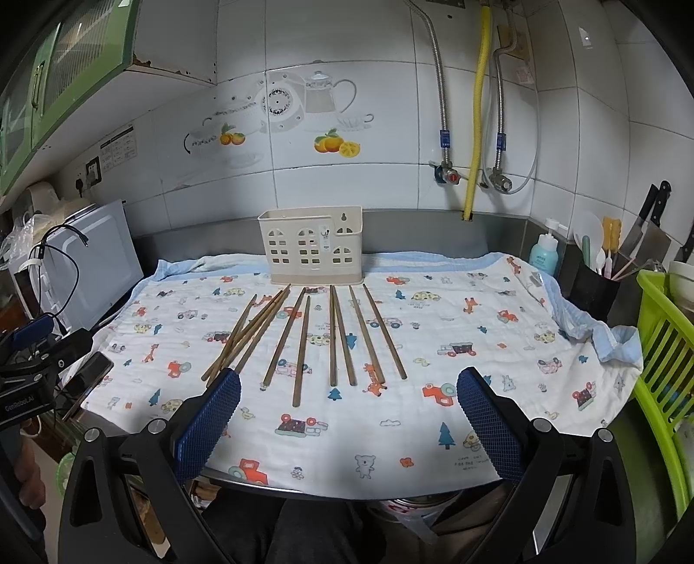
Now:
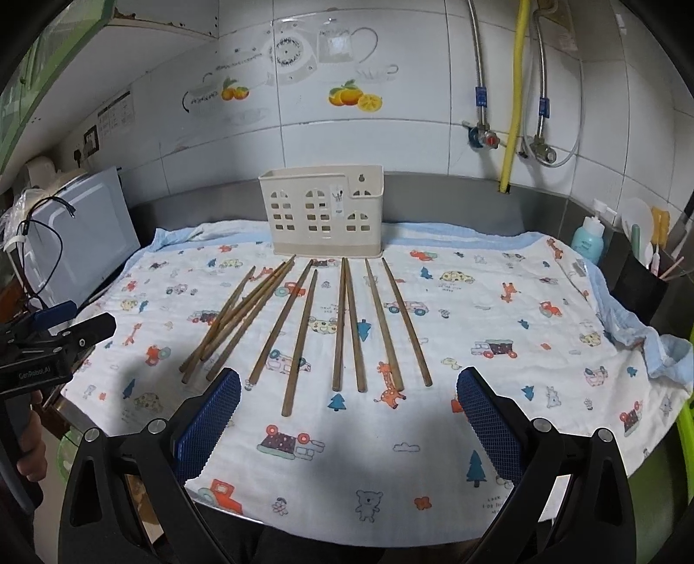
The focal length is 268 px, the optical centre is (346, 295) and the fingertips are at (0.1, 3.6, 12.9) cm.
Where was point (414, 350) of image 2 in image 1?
[392, 354]
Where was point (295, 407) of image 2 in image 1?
[302, 399]
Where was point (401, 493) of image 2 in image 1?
[389, 456]
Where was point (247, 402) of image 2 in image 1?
[263, 399]
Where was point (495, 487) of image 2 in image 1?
[463, 450]
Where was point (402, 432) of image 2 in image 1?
[386, 412]
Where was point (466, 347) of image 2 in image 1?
[434, 349]
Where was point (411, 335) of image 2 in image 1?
[388, 343]
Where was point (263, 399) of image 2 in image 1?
[276, 395]
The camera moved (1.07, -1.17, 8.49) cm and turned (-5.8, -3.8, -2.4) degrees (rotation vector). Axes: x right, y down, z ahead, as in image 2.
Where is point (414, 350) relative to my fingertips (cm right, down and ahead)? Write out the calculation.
In image 1: (392, 354)
Lens distortion: small
Without the rotation = (392, 354) rotated by (5.8, 3.8, 2.4) degrees = (408, 329)
Parallax in y = 329 - 350 = -21 px
Pixels from centre = 329 - 295 = 34 px
Depth = (focal length · move down - pixels from centre · move ahead) / parallax = (268 · (-1.17) - 34 · 8.49) / (-21) = (-313.56 - 288.66) / (-21) = -602.22 / (-21) = 28.7 cm
Right of the camera ≈ 7.6 cm
Down from the camera ≈ 6.2 cm
From the fingertips = (right, down, depth) - fingertips = (7.6, 6.2, 28.7) - (0.1, 3.6, 12.9) = (7.5, 2.6, 15.8) cm
Between the fingers? no
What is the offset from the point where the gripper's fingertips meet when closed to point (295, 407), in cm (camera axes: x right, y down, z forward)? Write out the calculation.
In image 1: (302, 399)
Lens distortion: small
Without the rotation = (302, 399) rotated by (5.8, 3.8, 2.4) degrees = (318, 367)
Parallax in y = 367 - 407 = -40 px
Pixels from centre = 367 - 295 = 72 px
Depth = (focal length · move down - pixels from centre · move ahead) / parallax = (268 · (-1.17) - 72 · 8.49) / (-40) = (-313.56 - 611.28) / (-40) = -924.84 / (-40) = 23.1 cm
Right of the camera ≈ -4.7 cm
Down from the camera ≈ 10.5 cm
From the fingertips = (right, down, depth) - fingertips = (-4.7, 10.5, 23.1) - (0.1, 3.6, 12.9) = (-4.8, 6.9, 10.2) cm
Between the fingers? no
